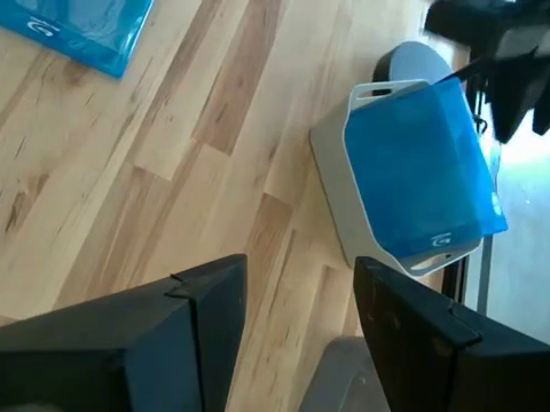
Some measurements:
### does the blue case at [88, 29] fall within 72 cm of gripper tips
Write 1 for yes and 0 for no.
1

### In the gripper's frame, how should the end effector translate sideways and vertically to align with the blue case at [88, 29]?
left by 16.3 cm and up by 8.8 cm

